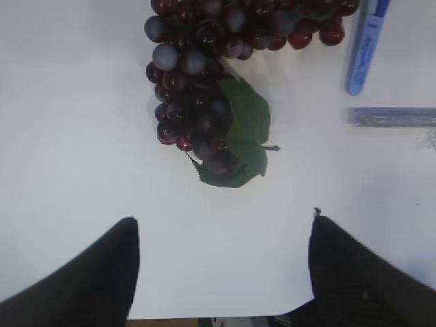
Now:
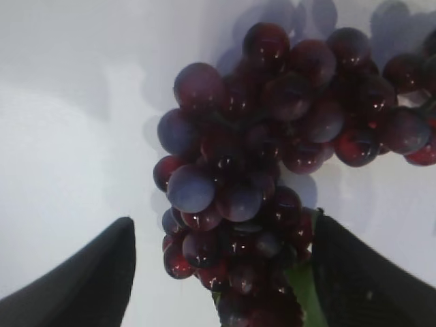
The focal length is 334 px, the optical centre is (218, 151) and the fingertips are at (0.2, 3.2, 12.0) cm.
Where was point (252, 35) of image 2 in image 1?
out of view
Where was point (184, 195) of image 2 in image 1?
[160, 54]
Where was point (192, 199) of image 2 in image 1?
[165, 57]
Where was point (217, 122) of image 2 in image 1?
[177, 24]
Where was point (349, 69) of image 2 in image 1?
out of view
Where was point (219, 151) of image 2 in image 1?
[179, 36]
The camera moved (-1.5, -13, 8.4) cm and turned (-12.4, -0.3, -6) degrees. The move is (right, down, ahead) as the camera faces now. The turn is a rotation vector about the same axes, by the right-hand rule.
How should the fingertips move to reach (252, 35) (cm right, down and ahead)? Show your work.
Same point in image 1: out of view, so can't triangulate
Depth by eye ≈ 12.5 cm
Right of the camera = (x - centre x) * depth / focal length = (252 - 218) * 12.5 / 334 = 1.3 cm
Down from the camera = (y - centre y) * depth / focal length = (35 - 151) * 12.5 / 334 = -4.3 cm
From the fingertips = (right, down, depth) - fingertips = (1.3, -4.3, 12.5) - (0.2, 3.2, 12.0) = (1.1, -7.5, 0.5) cm
Would closing now pinch that exact spot? no
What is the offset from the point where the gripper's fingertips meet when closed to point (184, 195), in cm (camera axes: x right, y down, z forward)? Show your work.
Same point in image 1: (160, 54)
Lens distortion: small
Without the rotation = (160, 54) rotated by (12.4, 0.3, 6) degrees = (172, -37)
Shift in y = -37 - 195 = -232 px
Pixels from centre = -37 - 151 = -188 px
Depth = (focal length * move down - pixels from centre * move ahead) / shift = (334 * (-13) - (-188) * 8.4) / (-232) = (-4342 - (-1579.2)) / (-232) = -2762.8 / (-232) = 11.9 cm
Right of the camera = (x - centre x) * depth / focal length = (184 - 218) * 11.9 / 334 = -1.2 cm
Down from the camera = (y - centre y) * depth / focal length = (195 - 151) * 11.9 / 334 = 1.6 cm
From the fingertips = (right, down, depth) - fingertips = (-1.2, 1.6, 11.9) - (0.2, 3.2, 12.0) = (-1.4, -1.6, -0.1) cm
Would closing now pinch that exact spot? maybe
